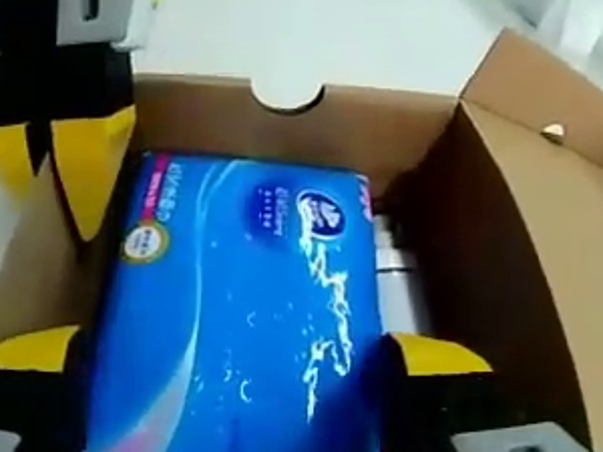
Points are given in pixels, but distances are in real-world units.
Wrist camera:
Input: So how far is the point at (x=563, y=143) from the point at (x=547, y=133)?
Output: I get 0.019 m.
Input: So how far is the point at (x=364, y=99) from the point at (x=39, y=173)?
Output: I get 0.125 m.
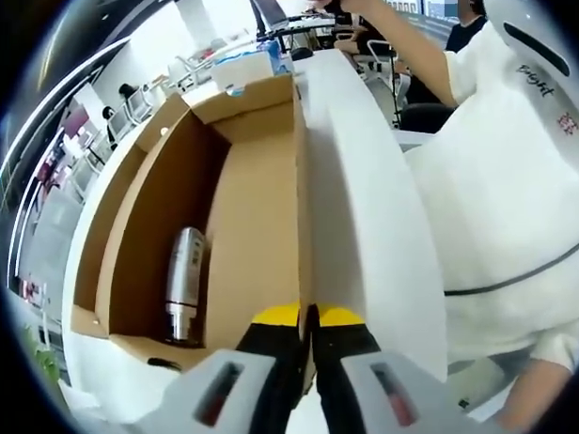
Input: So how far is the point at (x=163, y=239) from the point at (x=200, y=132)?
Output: I get 0.168 m.
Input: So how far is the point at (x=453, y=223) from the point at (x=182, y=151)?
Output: I get 0.328 m.
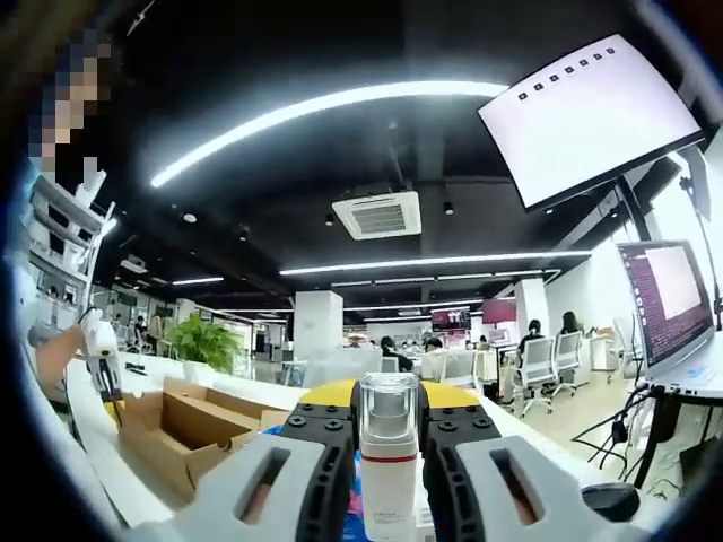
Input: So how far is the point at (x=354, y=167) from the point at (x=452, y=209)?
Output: I get 1.322 m.
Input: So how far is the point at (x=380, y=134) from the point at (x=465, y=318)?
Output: I get 2.804 m.
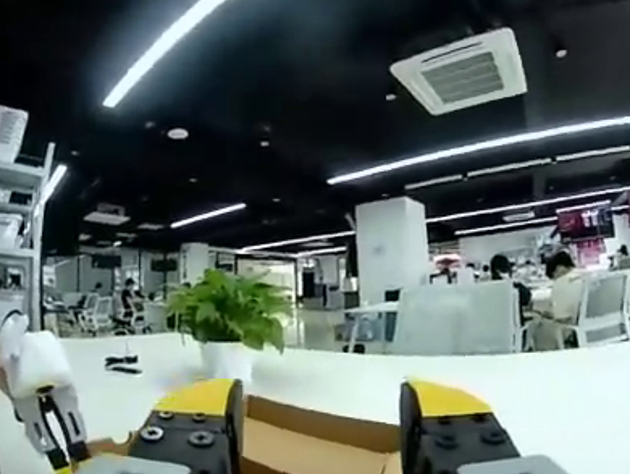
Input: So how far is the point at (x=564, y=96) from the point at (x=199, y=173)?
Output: I get 4.488 m.
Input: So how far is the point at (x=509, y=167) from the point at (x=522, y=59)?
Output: I get 2.343 m.
